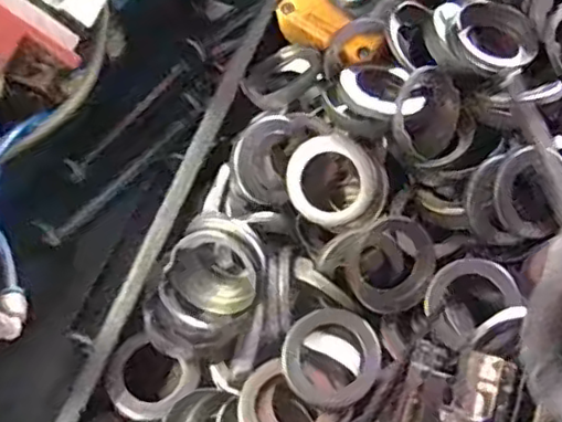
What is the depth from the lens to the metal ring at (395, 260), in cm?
40.4
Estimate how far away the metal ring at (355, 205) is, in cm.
41.6
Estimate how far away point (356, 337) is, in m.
0.38
